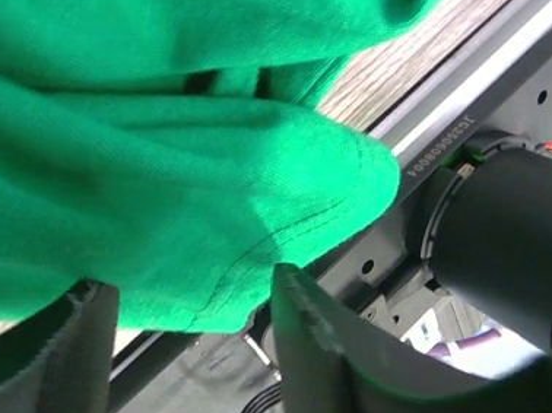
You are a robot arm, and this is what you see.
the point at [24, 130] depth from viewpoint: 8.5 centimetres
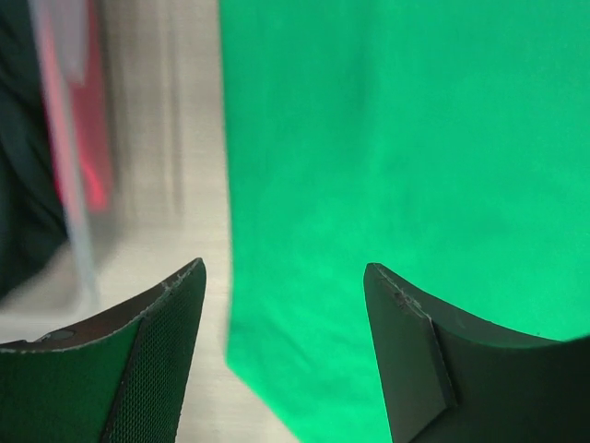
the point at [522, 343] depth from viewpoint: 6.3 centimetres
